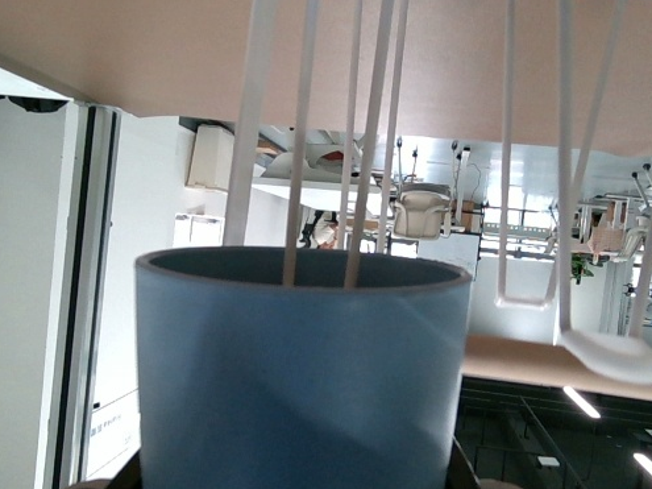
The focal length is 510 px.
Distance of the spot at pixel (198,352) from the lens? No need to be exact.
The camera is 98 millimeters from the spot at pixel (198,352).

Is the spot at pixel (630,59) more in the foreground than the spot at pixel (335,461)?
no

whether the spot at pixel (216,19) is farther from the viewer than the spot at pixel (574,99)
no

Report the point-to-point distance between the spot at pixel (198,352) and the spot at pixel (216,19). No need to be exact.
Estimated: 292 millimeters.

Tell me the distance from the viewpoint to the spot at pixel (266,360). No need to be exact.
Approximately 95 millimeters.

